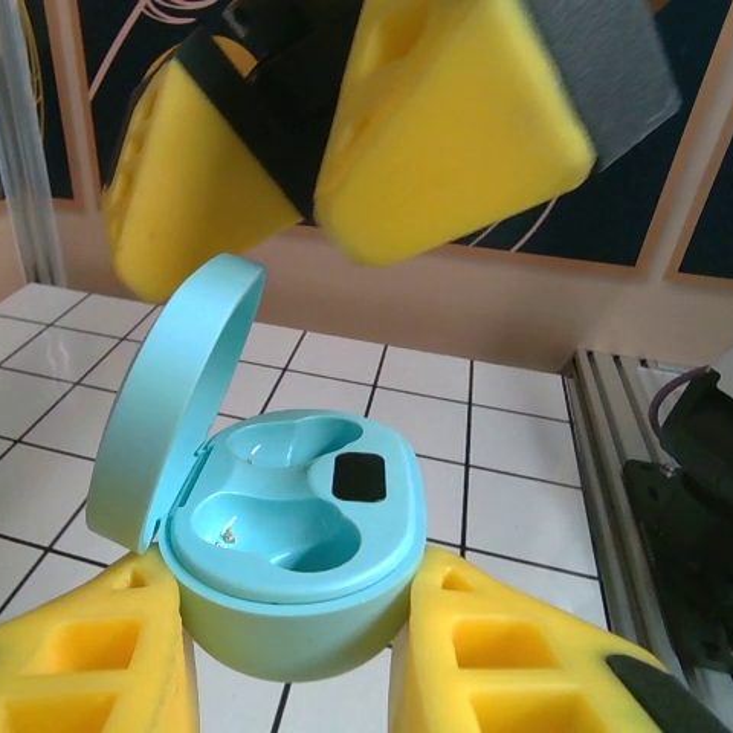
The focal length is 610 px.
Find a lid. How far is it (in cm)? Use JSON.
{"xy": [168, 399], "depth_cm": 8.0}
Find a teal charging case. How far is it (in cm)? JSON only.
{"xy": [290, 533], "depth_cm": 9.1}
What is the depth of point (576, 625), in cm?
7.0
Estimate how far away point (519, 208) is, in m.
0.092
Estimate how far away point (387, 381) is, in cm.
65.9
